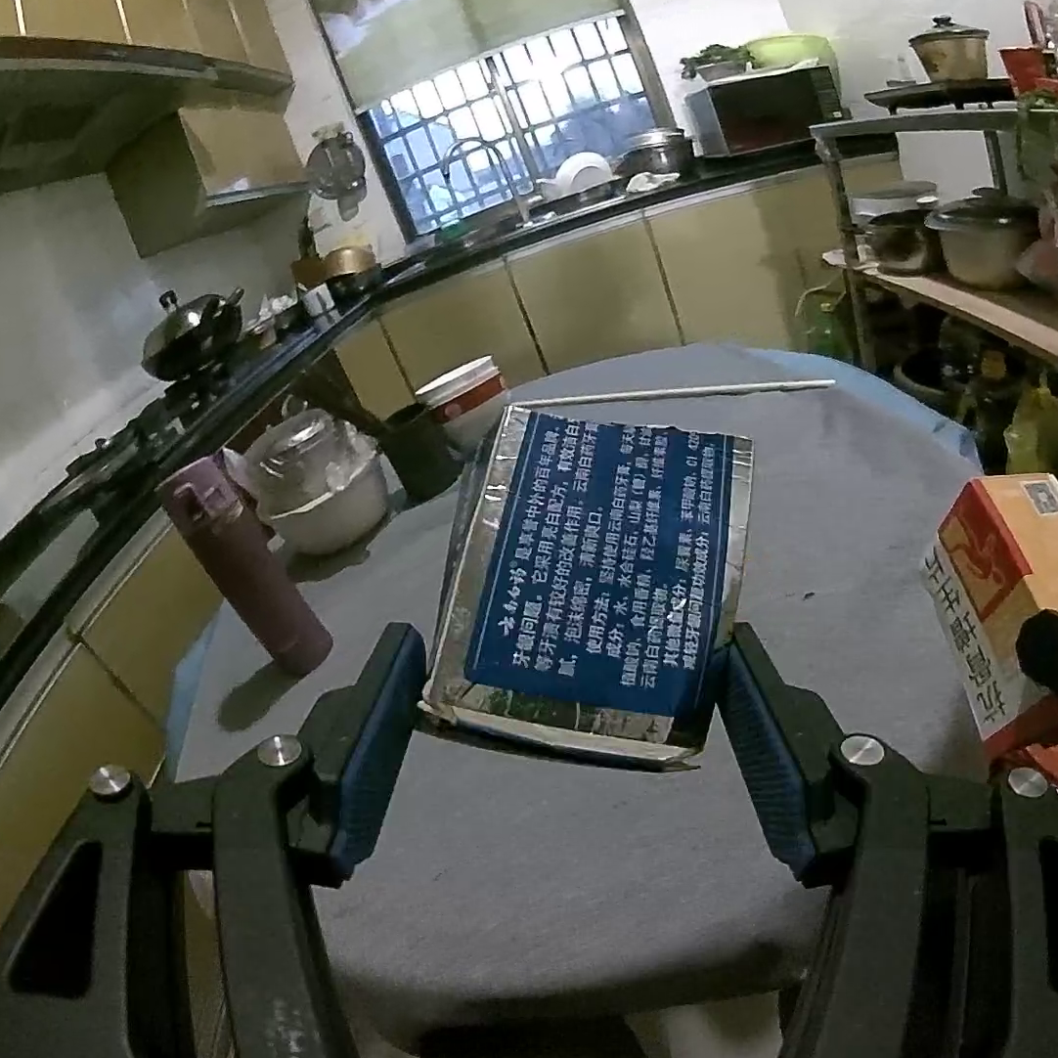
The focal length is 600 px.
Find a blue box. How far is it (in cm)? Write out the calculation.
Position in the image: (598, 567)
Opposite edges: (446, 558), (736, 612)
Size in the image = √((736 - 446)² + (612 - 558)²) = 295 px
Actual size ≈ 5.5 cm
Distance from the camera = focal length · actual size / size in the image = 600 · 5.5 / 295 = 11.2 cm
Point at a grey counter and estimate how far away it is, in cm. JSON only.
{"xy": [564, 875], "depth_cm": 27.9}
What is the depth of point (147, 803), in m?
0.06
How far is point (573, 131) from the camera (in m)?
2.11
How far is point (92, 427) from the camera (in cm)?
114.3
